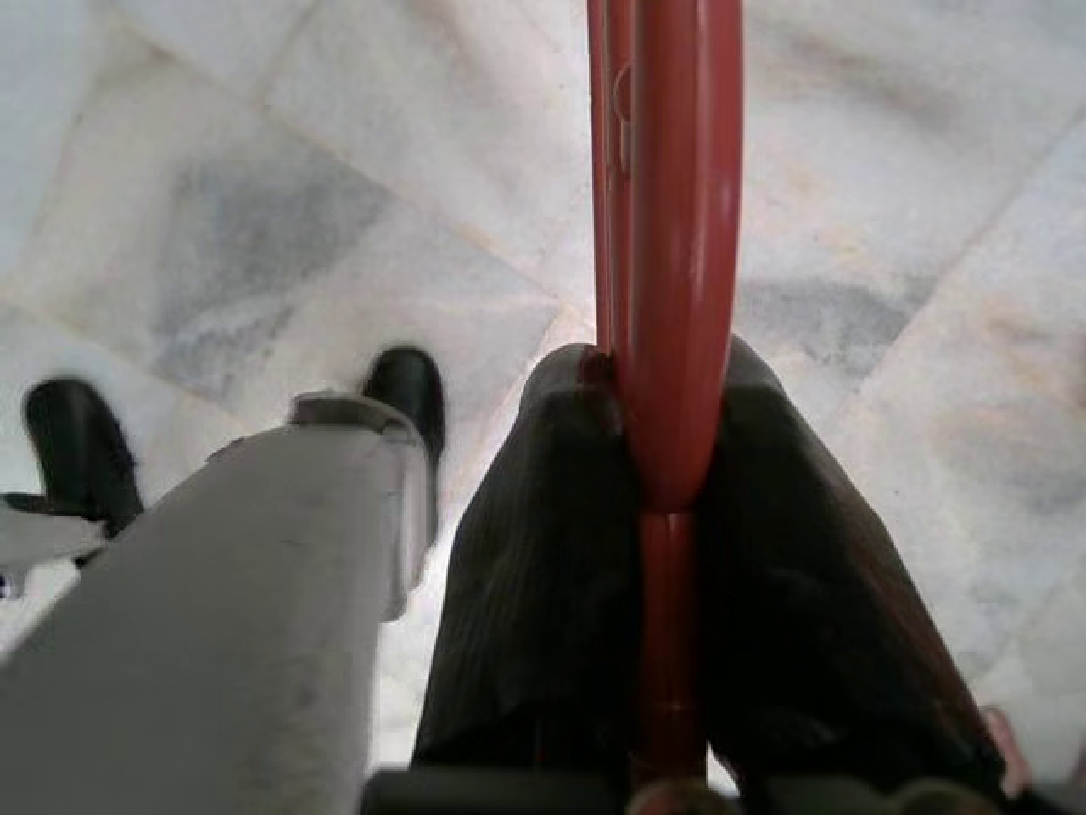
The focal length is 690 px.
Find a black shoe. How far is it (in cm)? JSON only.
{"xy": [404, 377], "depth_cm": 60.4}
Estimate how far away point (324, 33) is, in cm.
58.1
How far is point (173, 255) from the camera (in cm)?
59.1
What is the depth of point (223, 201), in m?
0.59
